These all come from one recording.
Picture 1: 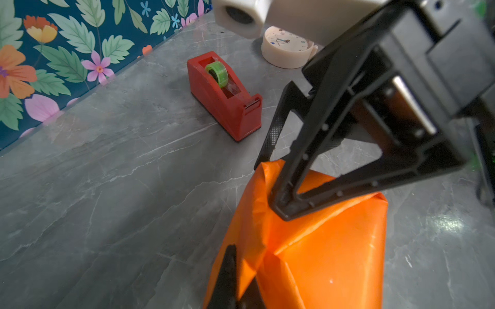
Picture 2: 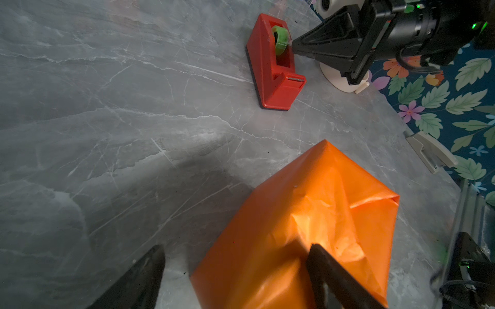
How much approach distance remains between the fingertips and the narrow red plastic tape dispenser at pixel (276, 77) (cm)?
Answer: 25.0
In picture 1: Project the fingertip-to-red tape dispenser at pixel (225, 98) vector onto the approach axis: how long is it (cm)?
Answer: 22.8
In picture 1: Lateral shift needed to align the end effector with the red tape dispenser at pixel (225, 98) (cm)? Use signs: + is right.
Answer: -1.7
